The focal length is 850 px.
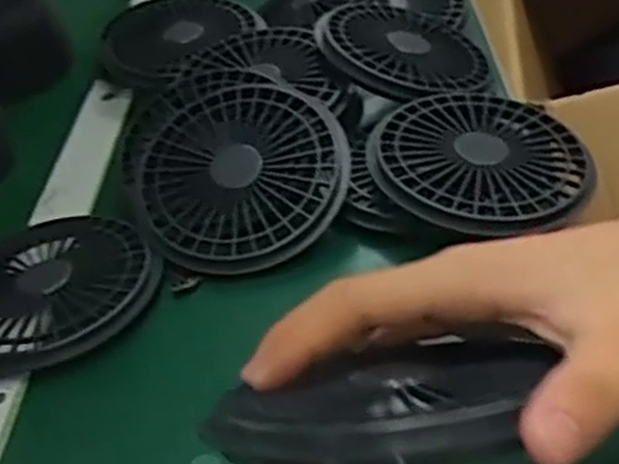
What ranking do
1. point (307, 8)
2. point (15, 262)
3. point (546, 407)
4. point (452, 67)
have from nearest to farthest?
point (546, 407) → point (15, 262) → point (452, 67) → point (307, 8)

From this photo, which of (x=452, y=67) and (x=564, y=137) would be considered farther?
(x=452, y=67)

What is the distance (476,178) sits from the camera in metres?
0.501

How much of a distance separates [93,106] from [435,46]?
29.1 centimetres

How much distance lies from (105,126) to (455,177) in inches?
12.46

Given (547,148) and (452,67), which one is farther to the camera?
(452,67)

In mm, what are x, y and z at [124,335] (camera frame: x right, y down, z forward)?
(-102, 57, 468)

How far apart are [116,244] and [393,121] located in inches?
7.38

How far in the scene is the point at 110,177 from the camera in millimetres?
552

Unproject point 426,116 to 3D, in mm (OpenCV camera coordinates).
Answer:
(75, -74, 546)

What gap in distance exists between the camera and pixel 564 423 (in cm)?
23.3

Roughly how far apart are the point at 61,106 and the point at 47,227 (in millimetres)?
258

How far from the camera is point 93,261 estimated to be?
0.501 m

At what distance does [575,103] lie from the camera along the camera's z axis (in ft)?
2.081

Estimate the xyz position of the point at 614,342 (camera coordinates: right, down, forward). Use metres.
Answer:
(0.090, 0.033, 0.255)

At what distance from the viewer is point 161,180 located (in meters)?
0.524

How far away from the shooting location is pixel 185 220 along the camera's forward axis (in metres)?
0.519

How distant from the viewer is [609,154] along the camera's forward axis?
2.086 feet

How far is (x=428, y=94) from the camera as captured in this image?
1.869 ft

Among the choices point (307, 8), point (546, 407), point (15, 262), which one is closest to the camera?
point (546, 407)

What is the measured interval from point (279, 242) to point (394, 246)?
6.8 centimetres

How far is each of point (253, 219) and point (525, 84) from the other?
630 millimetres
